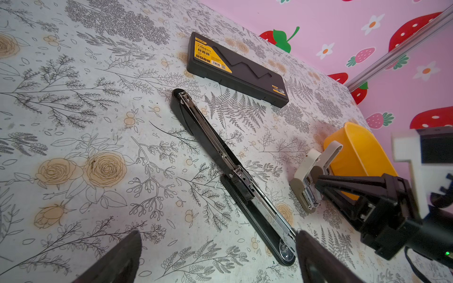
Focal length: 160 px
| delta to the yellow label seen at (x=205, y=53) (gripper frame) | 25 mm left / 103 mm up / 290 mm forward. |
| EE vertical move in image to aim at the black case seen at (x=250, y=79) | Up. |
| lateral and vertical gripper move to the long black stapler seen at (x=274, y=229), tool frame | 76 mm right / 103 mm down. |
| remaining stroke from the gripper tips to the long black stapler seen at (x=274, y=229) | 85 mm. |
